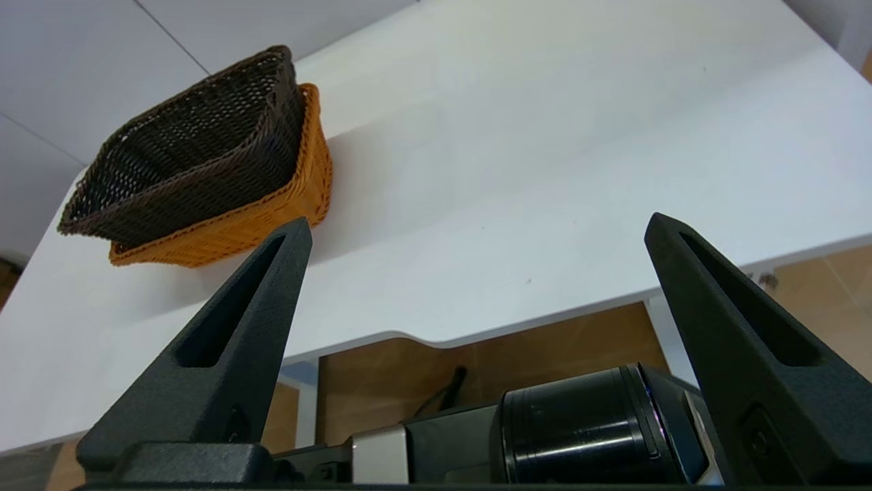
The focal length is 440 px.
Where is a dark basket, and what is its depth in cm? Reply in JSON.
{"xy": [184, 157], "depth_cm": 64.4}
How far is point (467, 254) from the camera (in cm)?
41.8
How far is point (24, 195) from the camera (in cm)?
102.3
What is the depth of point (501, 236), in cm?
41.4
